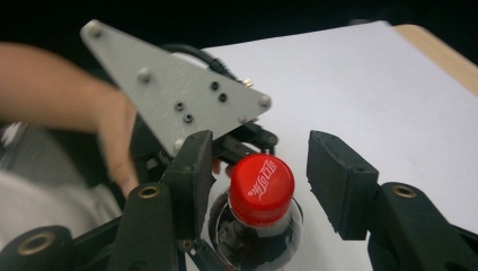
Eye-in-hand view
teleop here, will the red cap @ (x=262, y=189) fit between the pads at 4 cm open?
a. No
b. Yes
b. Yes
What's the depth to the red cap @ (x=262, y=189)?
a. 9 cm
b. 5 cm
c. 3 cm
a. 9 cm
